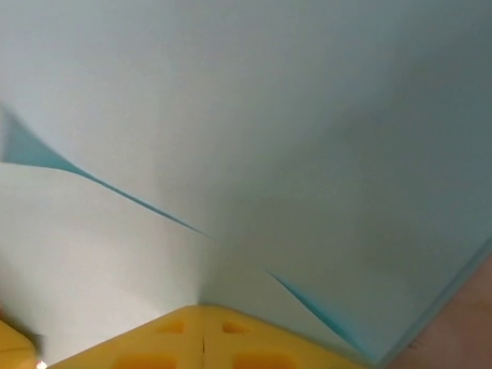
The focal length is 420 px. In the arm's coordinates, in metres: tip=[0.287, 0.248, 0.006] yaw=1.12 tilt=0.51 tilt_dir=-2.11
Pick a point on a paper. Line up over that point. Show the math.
Paper: at (313, 82)
Spot straight below the gripper: (209, 324)
Error right in the image ≈ 0.018 m
Error up in the image ≈ 0.057 m
Image right, in the arm's axes = (cos(yaw), sin(yaw)) = (cos(1.12), sin(1.12)) = (0.436, 0.900)
Image up, in the arm's axes = (-sin(yaw), cos(yaw)) = (-0.900, 0.436)
Move = error right * image right + error up * image up = 0.018 * (0.436, 0.900) + 0.057 * (-0.900, 0.436) = (-0.043, 0.041) m
Target = tip + move = (0.287, 0.248) + (-0.043, 0.041) = (0.244, 0.289) m
Length of the move = sqrt((-0.043)^2 + 0.041^2) = 0.059 m
Lined up before moving (within 0.02 m)? 0.059 >= 0.02, so no
